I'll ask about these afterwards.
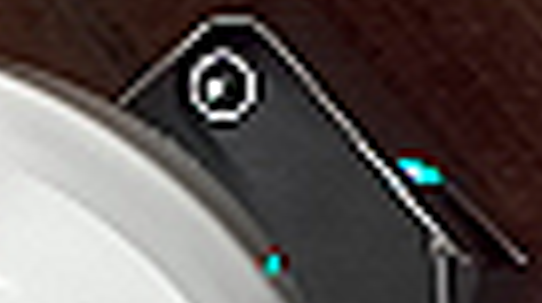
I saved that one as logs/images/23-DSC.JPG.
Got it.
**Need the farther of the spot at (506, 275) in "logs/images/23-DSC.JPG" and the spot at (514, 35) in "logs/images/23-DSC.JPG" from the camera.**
spot at (514, 35) in "logs/images/23-DSC.JPG"

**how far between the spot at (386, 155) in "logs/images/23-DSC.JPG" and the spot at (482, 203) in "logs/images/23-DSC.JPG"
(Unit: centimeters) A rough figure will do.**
31

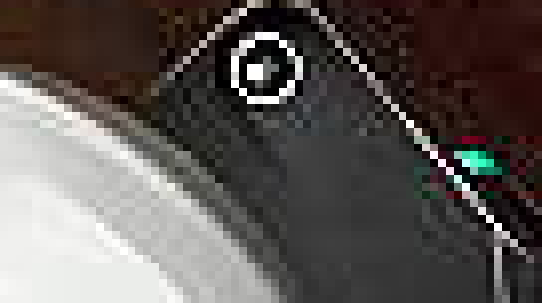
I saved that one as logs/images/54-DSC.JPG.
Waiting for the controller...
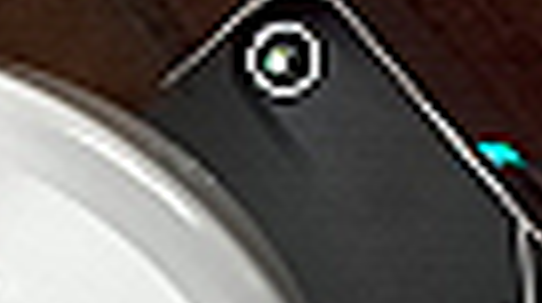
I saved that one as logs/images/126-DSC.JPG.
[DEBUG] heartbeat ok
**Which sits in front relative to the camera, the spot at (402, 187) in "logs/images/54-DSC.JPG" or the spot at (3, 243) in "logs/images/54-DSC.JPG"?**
spot at (3, 243) in "logs/images/54-DSC.JPG"

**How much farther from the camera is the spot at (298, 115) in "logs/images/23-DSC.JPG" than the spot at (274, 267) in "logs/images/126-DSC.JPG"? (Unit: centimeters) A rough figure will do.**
43

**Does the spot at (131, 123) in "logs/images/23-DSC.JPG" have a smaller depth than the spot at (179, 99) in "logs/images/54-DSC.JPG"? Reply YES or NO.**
YES

